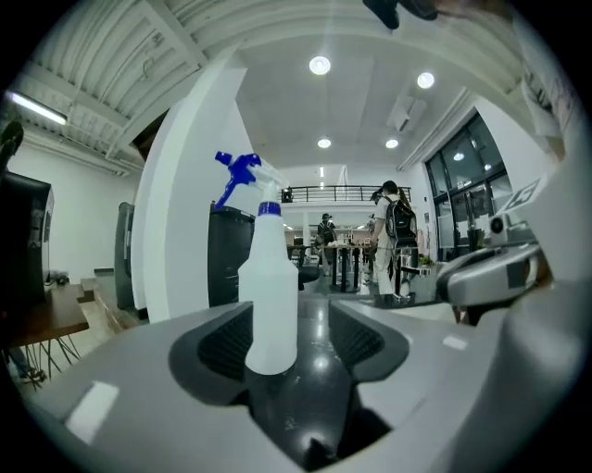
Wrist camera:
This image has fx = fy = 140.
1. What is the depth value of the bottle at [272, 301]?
14.4cm from the camera.
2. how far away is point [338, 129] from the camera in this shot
The camera is 492.7cm from point [338, 129].
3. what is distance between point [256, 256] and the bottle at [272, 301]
Close to 5.4cm.
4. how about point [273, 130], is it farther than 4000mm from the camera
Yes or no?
yes
